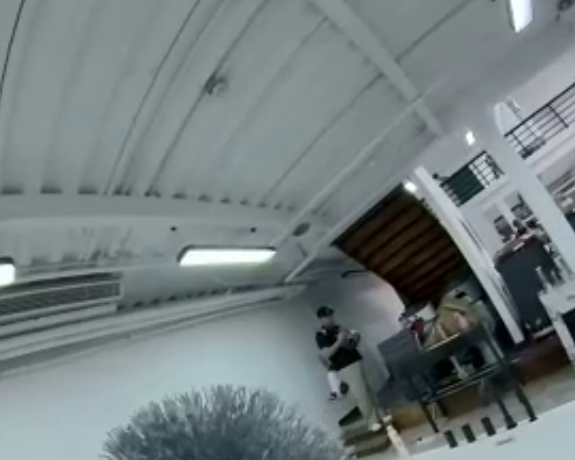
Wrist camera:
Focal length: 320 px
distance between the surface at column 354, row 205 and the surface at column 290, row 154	1.33 m
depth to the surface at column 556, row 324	2.23 m
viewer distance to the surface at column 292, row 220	3.29 m
